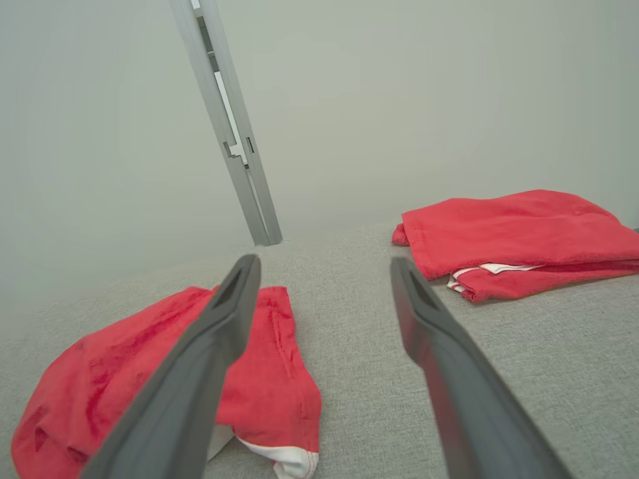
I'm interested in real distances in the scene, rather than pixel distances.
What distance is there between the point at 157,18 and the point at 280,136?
0.333 m

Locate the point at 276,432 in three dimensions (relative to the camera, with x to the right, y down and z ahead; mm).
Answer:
(-26, 116, 197)

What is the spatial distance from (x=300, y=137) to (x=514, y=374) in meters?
0.631

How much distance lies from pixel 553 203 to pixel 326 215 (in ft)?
1.667

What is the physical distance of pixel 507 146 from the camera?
0.771 m

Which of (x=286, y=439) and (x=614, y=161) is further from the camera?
(x=614, y=161)

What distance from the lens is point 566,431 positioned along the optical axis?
0.197 meters

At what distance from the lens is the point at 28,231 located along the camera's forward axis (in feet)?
2.684

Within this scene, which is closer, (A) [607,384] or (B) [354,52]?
(A) [607,384]

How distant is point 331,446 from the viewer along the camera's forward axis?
21.8cm

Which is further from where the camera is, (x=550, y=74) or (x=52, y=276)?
(x=52, y=276)

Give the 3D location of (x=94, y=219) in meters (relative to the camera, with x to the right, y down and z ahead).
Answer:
(-0.569, -0.051, 0.810)

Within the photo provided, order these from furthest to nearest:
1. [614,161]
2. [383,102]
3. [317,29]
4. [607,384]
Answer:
[614,161] > [383,102] > [317,29] > [607,384]

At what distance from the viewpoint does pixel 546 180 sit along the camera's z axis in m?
0.811

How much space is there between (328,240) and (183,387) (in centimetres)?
43.4

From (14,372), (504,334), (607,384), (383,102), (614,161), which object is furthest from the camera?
(614,161)

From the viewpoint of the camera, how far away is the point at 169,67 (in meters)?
0.675

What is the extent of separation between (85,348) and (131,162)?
62.4cm

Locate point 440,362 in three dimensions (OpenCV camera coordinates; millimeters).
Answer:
(27, 28, 74)

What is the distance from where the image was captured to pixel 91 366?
0.232m

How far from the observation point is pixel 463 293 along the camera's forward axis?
31.2 cm

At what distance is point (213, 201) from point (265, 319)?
0.581 m

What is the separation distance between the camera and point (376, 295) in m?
0.343
